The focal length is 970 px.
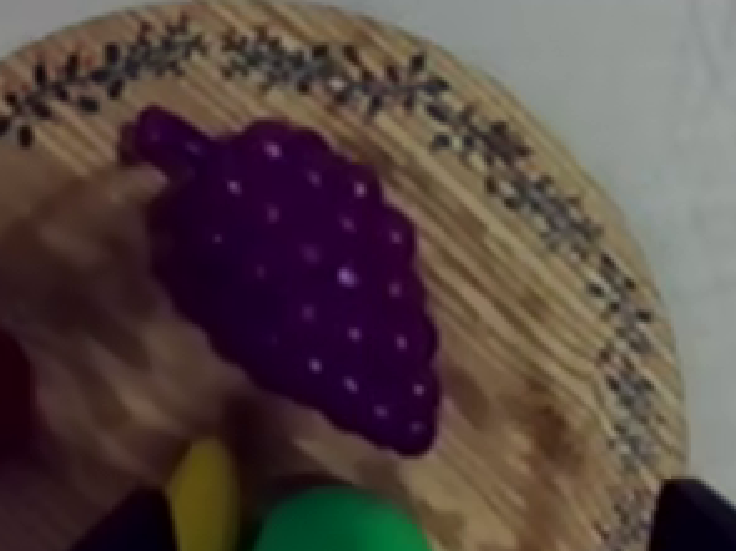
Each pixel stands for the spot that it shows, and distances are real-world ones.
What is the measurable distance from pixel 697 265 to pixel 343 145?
14.9 centimetres

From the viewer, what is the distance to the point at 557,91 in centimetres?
36.6

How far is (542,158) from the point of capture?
1.141 ft

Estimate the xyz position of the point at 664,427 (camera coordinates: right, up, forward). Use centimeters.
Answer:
(11.1, -5.6, 34.7)

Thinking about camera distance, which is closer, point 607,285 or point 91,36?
point 91,36

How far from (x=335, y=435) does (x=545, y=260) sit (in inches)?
3.85

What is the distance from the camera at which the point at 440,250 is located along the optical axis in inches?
13.56

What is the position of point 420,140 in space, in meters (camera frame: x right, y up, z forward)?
(0.019, 0.048, 0.343)

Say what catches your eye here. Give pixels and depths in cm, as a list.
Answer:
- grapes (300, 290): 28.6 cm
- board (552, 215): 34.7 cm

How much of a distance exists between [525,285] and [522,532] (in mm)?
90

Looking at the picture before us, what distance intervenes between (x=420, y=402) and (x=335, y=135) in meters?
0.10

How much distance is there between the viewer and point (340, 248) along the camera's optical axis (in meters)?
0.29

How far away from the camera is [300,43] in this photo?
1.104 feet

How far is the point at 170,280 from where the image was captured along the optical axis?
0.32 metres

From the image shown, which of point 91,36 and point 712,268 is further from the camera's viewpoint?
point 712,268

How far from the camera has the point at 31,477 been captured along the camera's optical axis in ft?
1.02

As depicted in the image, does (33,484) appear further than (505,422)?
No

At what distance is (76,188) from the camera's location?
0.32 meters
